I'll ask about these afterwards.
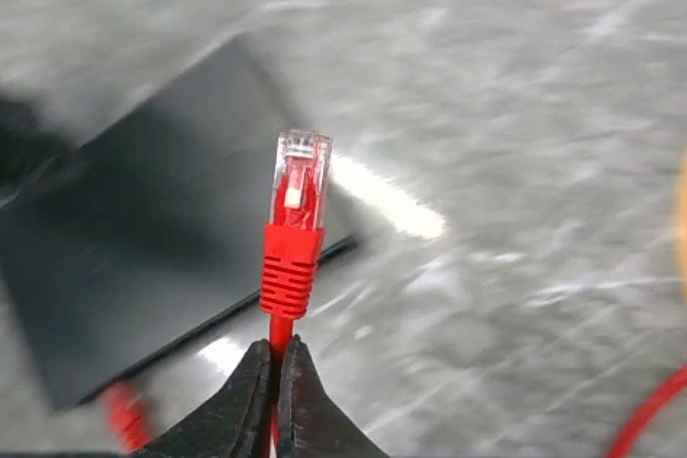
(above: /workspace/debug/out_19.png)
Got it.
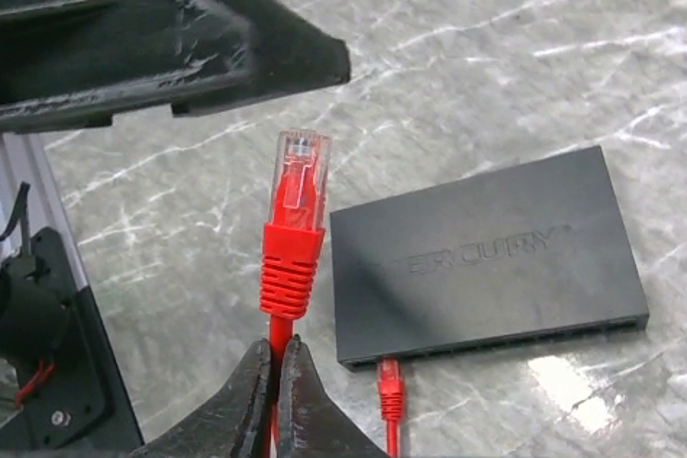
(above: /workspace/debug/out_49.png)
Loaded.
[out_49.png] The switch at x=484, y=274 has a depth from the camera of 30.8 cm.
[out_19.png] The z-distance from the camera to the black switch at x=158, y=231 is 24.3 cm.
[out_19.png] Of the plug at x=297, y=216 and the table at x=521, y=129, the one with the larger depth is the table.
